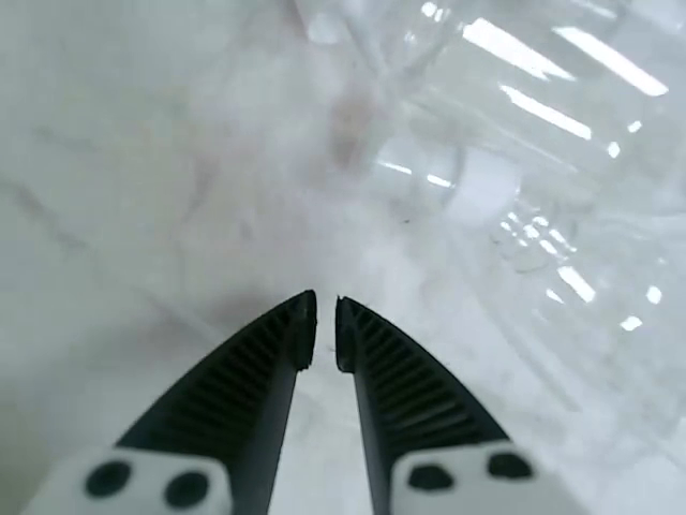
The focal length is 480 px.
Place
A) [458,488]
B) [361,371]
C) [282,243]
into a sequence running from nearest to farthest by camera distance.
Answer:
1. [458,488]
2. [361,371]
3. [282,243]

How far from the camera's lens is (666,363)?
0.605ft

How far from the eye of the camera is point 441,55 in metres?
0.160

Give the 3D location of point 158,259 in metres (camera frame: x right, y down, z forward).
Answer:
(-0.055, 0.000, 0.137)

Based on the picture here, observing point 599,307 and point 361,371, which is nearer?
point 361,371

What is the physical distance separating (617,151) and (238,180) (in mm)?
137

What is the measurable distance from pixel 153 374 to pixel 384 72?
11.5cm

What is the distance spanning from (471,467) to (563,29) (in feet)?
0.520

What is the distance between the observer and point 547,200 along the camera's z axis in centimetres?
17.0

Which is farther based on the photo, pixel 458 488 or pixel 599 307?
pixel 599 307

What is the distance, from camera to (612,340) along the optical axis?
17.8 centimetres

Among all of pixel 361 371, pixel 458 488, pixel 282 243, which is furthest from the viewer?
pixel 282 243

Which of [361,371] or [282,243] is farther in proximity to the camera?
[282,243]

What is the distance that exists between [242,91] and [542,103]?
103 millimetres

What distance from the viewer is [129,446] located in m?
0.084

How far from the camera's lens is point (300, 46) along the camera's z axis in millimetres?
148

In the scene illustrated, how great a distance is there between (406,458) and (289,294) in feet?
0.249

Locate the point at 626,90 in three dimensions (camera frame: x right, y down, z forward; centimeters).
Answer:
(10.2, -6.2, 18.0)

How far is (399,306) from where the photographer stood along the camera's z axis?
0.156 metres

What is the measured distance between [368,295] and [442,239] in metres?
0.031

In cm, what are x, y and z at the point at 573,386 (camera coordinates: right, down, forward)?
(7.9, 4.6, 17.3)

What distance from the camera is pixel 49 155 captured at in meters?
0.128

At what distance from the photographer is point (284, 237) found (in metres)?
0.147
